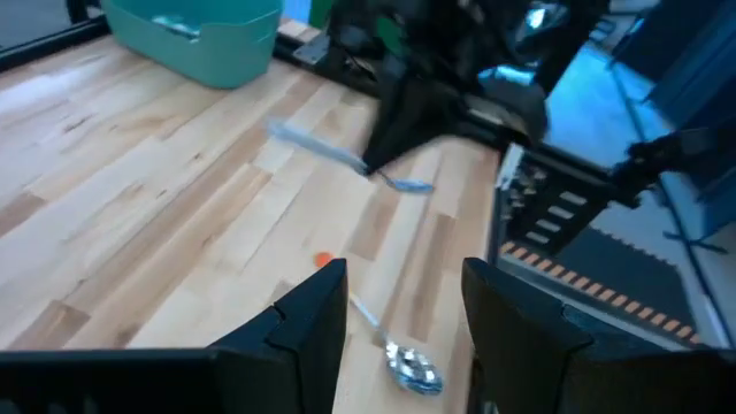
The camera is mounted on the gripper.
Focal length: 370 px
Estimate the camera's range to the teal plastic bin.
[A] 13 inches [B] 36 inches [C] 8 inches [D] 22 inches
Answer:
D
